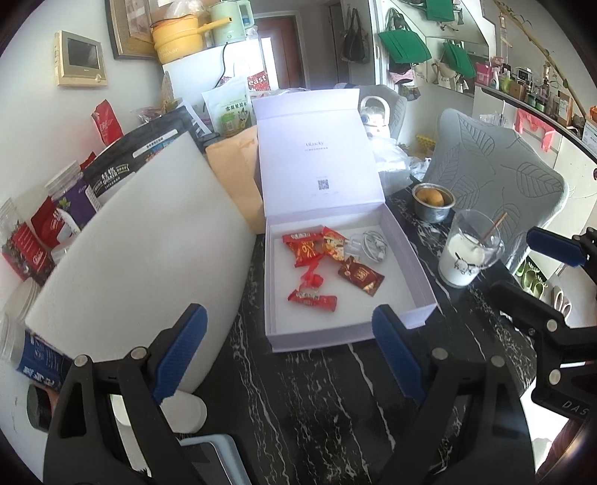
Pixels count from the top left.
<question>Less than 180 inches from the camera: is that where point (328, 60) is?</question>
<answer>yes</answer>
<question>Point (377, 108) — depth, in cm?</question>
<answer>53.5 centimeters</answer>
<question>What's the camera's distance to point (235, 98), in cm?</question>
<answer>64.0 centimeters</answer>
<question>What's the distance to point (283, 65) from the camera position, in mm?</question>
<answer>3077 millimeters</answer>
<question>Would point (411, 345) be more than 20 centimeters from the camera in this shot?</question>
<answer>no</answer>
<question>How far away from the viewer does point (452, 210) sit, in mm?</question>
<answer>451 millimeters</answer>
